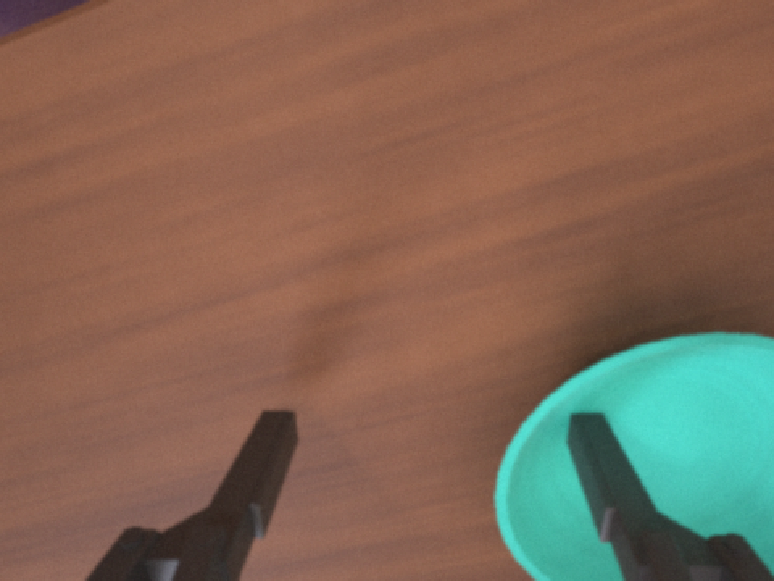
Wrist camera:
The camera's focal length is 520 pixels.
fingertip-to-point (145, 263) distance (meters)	0.091
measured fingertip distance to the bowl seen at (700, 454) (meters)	0.082
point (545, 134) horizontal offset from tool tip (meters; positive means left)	-0.026
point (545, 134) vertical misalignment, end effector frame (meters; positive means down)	-0.081
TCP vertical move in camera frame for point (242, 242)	up
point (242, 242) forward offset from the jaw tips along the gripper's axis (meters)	0.007
